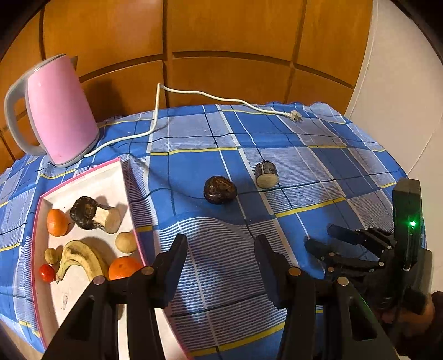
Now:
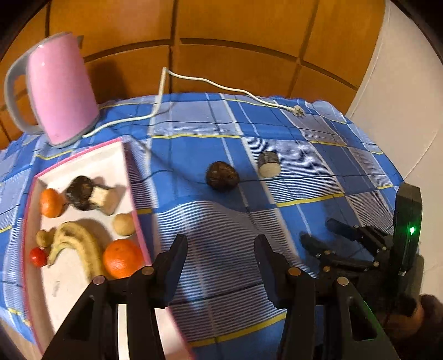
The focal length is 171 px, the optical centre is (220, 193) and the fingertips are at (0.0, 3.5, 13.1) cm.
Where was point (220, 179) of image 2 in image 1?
[218, 194]
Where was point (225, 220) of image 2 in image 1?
[224, 235]
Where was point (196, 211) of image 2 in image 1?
[195, 227]
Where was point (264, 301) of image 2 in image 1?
[265, 312]
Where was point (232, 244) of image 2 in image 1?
[232, 257]
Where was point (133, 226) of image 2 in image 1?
[134, 243]
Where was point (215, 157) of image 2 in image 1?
[213, 171]
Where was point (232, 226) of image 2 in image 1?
[231, 240]
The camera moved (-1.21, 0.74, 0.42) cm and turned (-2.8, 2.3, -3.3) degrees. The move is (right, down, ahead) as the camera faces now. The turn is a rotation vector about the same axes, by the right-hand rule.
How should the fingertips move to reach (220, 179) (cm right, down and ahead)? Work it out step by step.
Match in image 1: (218, 194)
Lens distortion: small
Without the rotation = (218, 194) rotated by (2.8, -2.3, 3.3) degrees = (211, 185)
Shift in x = 211 - 220 = -9 px, too small to triangulate
Depth ≈ 21.6 cm
Right of the camera = (x - centre x) × depth / focal length = (220 - 220) × 21.6 / 171 = 0.0 cm
Down from the camera = (y - centre y) × depth / focal length = (179 - 193) × 21.6 / 171 = -1.8 cm
From the fingertips = (right, down, depth) - fingertips = (0.0, -1.8, 21.6) - (0.0, 3.5, 13.1) = (0.0, -5.3, 8.5) cm
Between the fingers? no
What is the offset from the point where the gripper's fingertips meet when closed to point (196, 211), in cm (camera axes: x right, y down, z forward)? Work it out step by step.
Match in image 1: (195, 227)
Lens distortion: small
Without the rotation = (195, 227) rotated by (2.8, -2.3, 3.3) degrees = (187, 217)
Shift in x = 187 - 196 = -9 px, too small to triangulate
Depth ≈ 17.6 cm
Right of the camera = (x - centre x) × depth / focal length = (196 - 220) × 17.6 / 171 = -2.5 cm
Down from the camera = (y - centre y) × depth / focal length = (211 - 193) × 17.6 / 171 = 1.9 cm
From the fingertips = (right, down, depth) - fingertips = (-2.5, 1.9, 17.6) - (0.0, 3.5, 13.1) = (-2.5, -1.6, 4.5) cm
Between the fingers? no
